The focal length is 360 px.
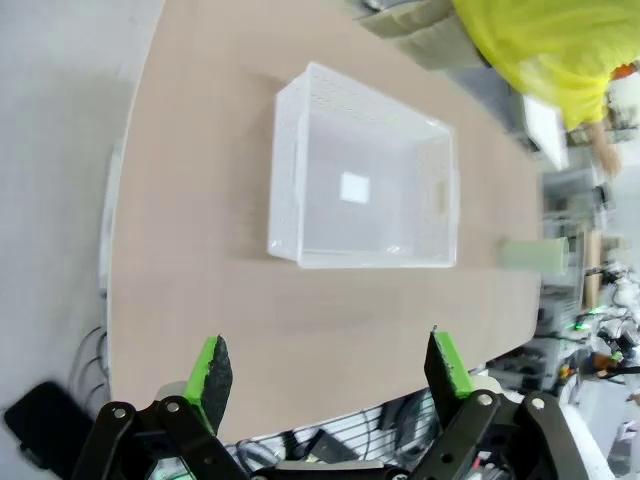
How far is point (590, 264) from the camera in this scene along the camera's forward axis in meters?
1.910

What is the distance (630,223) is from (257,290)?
3.878m

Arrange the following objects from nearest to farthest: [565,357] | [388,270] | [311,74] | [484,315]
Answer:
[311,74]
[388,270]
[484,315]
[565,357]

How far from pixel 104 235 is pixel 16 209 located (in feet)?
0.954

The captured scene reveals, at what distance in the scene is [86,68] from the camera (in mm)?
863

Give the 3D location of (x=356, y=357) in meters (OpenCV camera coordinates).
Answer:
(0.052, 0.159, 0.496)

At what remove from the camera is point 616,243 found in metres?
2.745

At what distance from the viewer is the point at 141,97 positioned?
0.307 metres

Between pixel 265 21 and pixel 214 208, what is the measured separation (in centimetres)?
24.8

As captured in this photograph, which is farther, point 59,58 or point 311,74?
point 59,58

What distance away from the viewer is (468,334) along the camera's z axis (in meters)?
0.704

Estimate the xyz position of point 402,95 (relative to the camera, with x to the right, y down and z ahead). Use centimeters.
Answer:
(13.8, -24.9, 55.8)

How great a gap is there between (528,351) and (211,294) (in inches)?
96.09

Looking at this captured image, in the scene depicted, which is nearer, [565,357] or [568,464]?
[568,464]

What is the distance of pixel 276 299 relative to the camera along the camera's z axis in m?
0.413

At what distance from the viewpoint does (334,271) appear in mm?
468

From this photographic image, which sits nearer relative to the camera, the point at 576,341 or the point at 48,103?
the point at 48,103

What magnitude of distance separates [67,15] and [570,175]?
388.3 centimetres

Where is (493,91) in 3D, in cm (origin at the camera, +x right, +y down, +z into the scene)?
(133.3, -118.0, 238.8)

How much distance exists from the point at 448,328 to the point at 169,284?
1.698 feet

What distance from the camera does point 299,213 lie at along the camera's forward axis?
1.112 feet

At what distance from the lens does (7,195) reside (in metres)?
0.734

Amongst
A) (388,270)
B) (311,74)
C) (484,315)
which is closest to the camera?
(311,74)
